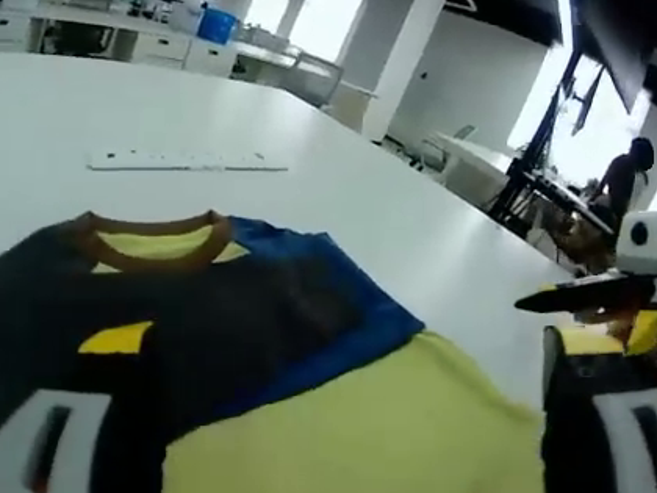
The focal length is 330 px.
Of the surface at x=385, y=118 and the surface at x=118, y=288, the lower depth value goes to the surface at x=118, y=288.
Of the surface at x=441, y=68 and the surface at x=598, y=111, the shallower in depth is the surface at x=598, y=111.
The surface at x=423, y=66 is at a depth of 15 feet.
The surface at x=521, y=85 has a depth from the camera of 12 feet.
From the viewpoint of this photo, the surface at x=504, y=64 is 13 feet away.
The surface at x=385, y=118 lies at a distance from the surface at x=441, y=68 of about 4 feet.
The straight-line distance between the surface at x=598, y=111 and the surface at x=118, y=288 is 16 feet.
